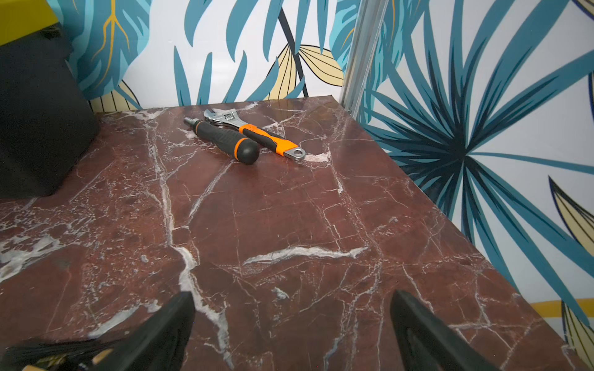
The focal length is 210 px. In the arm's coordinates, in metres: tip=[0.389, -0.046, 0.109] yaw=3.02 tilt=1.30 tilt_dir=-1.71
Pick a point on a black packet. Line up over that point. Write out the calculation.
Black packet: at (48, 353)
Where the gripper would land: (284, 353)
Offset right in the picture ~ -0.163 m
Offset up in the picture ~ -0.006 m
Picture right, in the arm's axes = (cos(yaw), sin(yaw)) = (cos(3.02), sin(3.02)) = (-0.993, 0.121)
Picture up, in the arm's axes = (-sin(yaw), cos(yaw)) = (-0.121, -0.993)
Move = offset right * picture right + offset up * picture up = -0.163 * (-0.993, 0.121) + (-0.006) * (-0.121, -0.993) = (0.163, -0.014) m
Target = tip + move = (0.389, -0.046) + (0.163, -0.014) = (0.552, -0.060) m
Distance to move = sqrt(0.163**2 + (-0.014)**2) = 0.164 m
Lined up already (within 0.02 m)? 0.164 >= 0.02, so no
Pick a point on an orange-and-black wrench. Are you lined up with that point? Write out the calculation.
Orange-and-black wrench: at (256, 131)
Where the gripper would land: (284, 353)
Offset right in the picture ~ -0.054 m
Offset up in the picture ~ 0.264 m
Picture right, in the arm's axes = (cos(yaw), sin(yaw)) = (cos(3.02), sin(3.02)) = (-0.993, 0.121)
Picture up, in the arm's axes = (-sin(yaw), cos(yaw)) = (-0.121, -0.993)
Move = offset right * picture right + offset up * picture up = -0.054 * (-0.993, 0.121) + 0.264 * (-0.121, -0.993) = (0.022, -0.269) m
Target = tip + move = (0.389, -0.046) + (0.022, -0.269) = (0.411, -0.315) m
Distance to move = sqrt(0.022**2 + (-0.269)**2) = 0.270 m
Lined up (within 0.02 m)? 0.270 >= 0.02, so no
